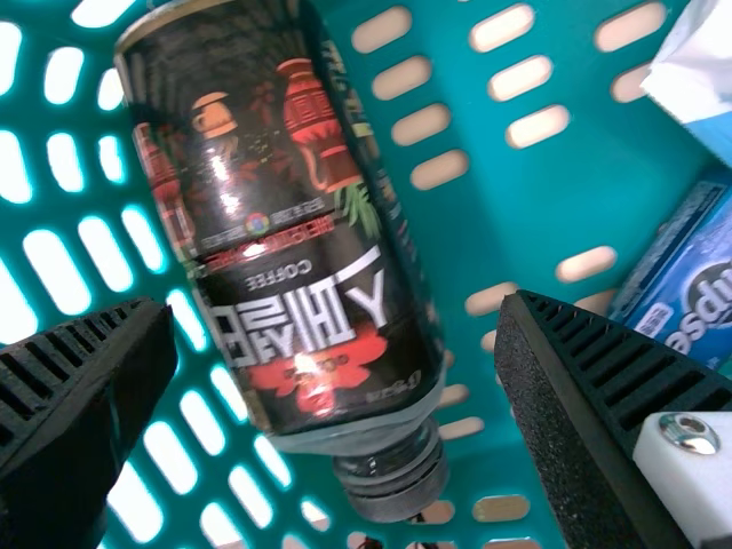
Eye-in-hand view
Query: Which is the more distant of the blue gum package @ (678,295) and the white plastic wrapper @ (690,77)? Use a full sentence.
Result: For the blue gum package @ (678,295) versus the white plastic wrapper @ (690,77), the deeper object is the blue gum package.
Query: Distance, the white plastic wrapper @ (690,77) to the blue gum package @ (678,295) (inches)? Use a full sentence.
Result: In the real scene, the white plastic wrapper @ (690,77) and the blue gum package @ (678,295) are separated by 2.7 in, point to point.
